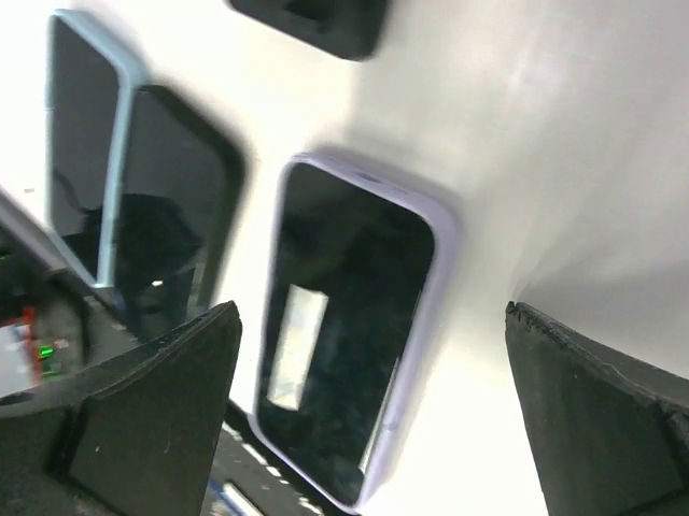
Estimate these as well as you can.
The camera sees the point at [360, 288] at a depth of 17.5 cm.
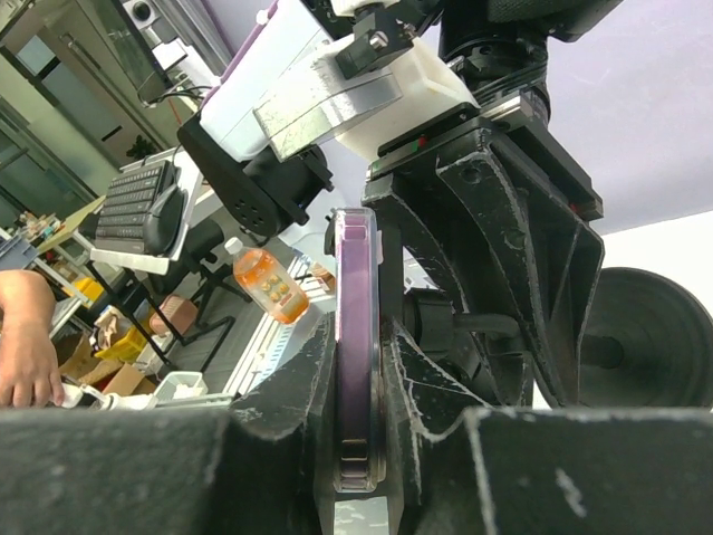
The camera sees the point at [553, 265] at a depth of 21.2 cm.
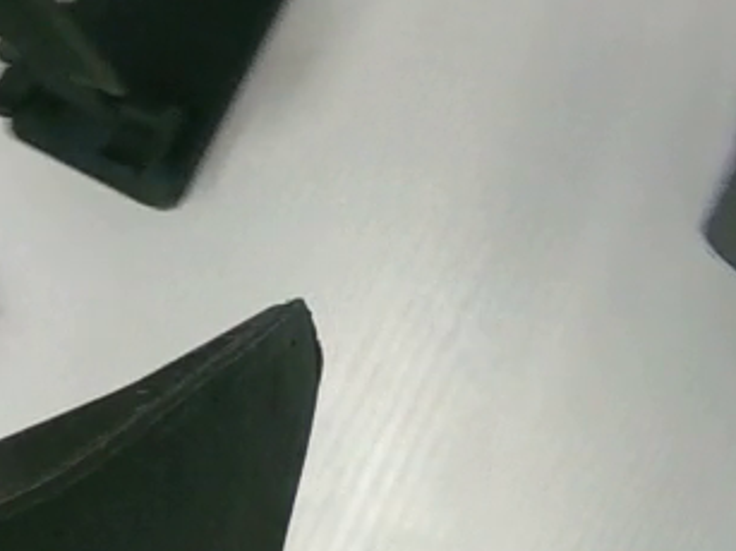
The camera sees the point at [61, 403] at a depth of 37.3 cm.
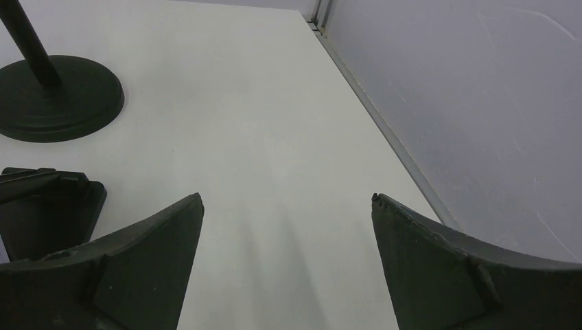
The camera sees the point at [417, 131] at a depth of 39.1 cm.
